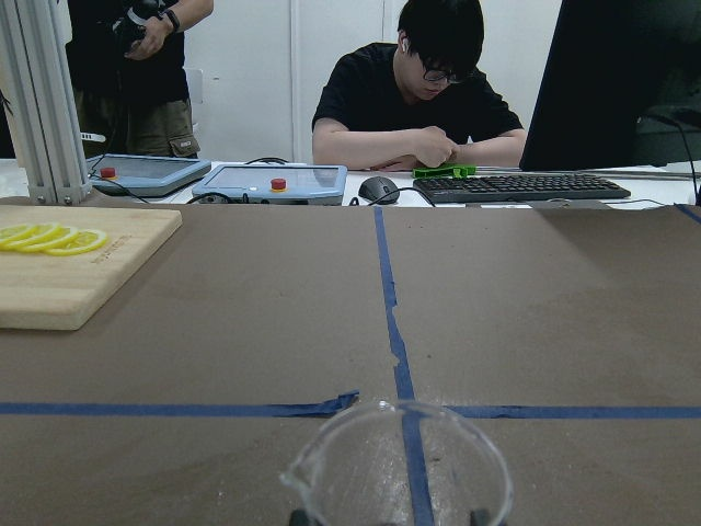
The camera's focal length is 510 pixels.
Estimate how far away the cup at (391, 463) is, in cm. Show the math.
Real size ≈ 11.2 cm
Opposite edges: (292, 463), (505, 463)
Size in pixels = 505 - 292 = 213 px
Depth = focal length * real size / size in pixels = 510 * 11.2 / 213 = 26.8 cm
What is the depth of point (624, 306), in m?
0.431
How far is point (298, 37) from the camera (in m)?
2.328
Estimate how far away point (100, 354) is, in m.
0.352
